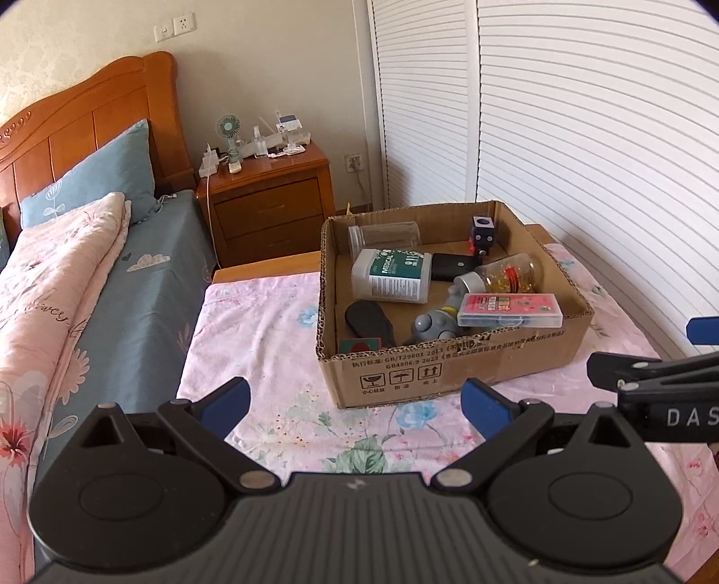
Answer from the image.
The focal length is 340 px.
- Is it more than 0.2m from the camera to the pink floral cloth located at x=269, y=341? Answer in JSON.
- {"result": true}
- Is it more than 0.1m from the camera to the grey toy located at x=433, y=325? Answer in JSON.
- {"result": true}
- Is it more than 0.04m from the camera to pixel x=460, y=468? Answer in JSON.
- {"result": true}
- Is it more than 0.6m from the camera to the white medicine bottle located at x=390, y=274? Answer in JSON.
- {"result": false}
